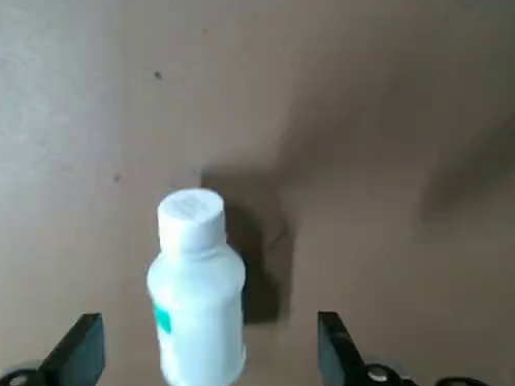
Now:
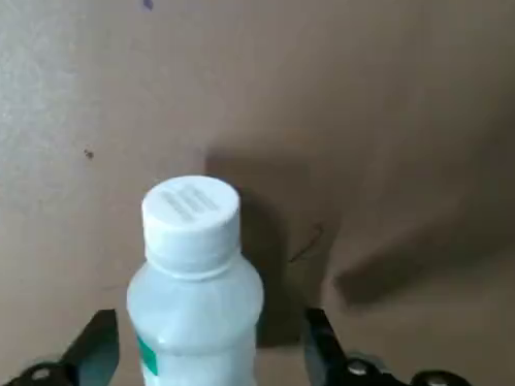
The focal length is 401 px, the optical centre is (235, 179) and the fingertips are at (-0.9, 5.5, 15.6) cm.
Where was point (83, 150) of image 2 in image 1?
[112, 175]
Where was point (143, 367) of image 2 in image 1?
[160, 330]
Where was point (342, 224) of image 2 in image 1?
[301, 221]
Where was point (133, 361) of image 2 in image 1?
[151, 329]
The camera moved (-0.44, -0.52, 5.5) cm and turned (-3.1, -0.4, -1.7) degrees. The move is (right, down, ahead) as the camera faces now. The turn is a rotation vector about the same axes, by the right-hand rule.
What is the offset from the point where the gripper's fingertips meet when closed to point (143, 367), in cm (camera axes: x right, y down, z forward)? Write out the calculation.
Same point in image 1: (160, 330)
Lens distortion: small
Corrected for the turn = (160, 330) rotated by (3.1, 0.4, 1.7) degrees = (160, 303)
Parallax in y = 303 − 367 = -64 px
Pixels from centre = 303 − 179 = 124 px
Depth = (focal length × move down − pixels from centre × move ahead) / parallax = (401 × (-0.52) − 124 × 5.5) / (-64) = (-208.52 − 682) / (-64) = -890.52 / (-64) = 13.9 cm
Right of the camera = (x − centre x) × depth / focal length = (143 − 235) × 13.9 / 401 = -3.2 cm
Down from the camera = (y − centre y) × depth / focal length = (367 − 179) × 13.9 / 401 = 6.5 cm
Offset = (right, down, depth) − fingertips = (-3.2, 6.5, 13.9) − (-0.9, 5.5, 15.6) = (-2.3, 1.0, -1.7) cm
Between the fingers? maybe
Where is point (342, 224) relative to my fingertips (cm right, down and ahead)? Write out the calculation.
Same point in image 1: (301, 221)
Lens distortion: small
Corrected for the turn = (301, 221) rotated by (3.1, 0.4, 1.7) degrees = (303, 201)
Parallax in x = 303 − 342 = -39 px
Pixels from centre = 303 − 235 = 68 px
Depth = (focal length × move right − pixels from centre × move ahead) / parallax = (401 × (-0.44) − 68 × 5.5) / (-39) = (-176.44 − 374) / (-39) = -550.44 / (-39) = 14.1 cm
Right of the camera = (x − centre x) × depth / focal length = (342 − 235) × 14.1 / 401 = 3.8 cm
Down from the camera = (y − centre y) × depth / focal length = (224 − 179) × 14.1 / 401 = 1.6 cm
Offset = (right, down, depth) − fingertips = (3.8, 1.6, 14.1) − (-0.9, 5.5, 15.6) = (4.7, -3.9, -1.5) cm
Between the fingers? no
